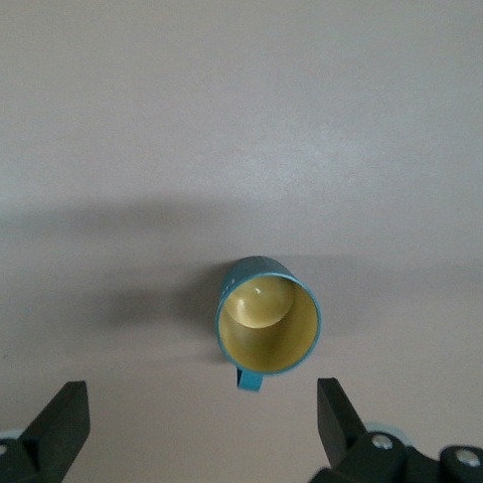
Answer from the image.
The cup lies at roughly 0.392 meters from the camera.
Relative to the jaws, the side-to-side position of the cup is 0.052 meters right.
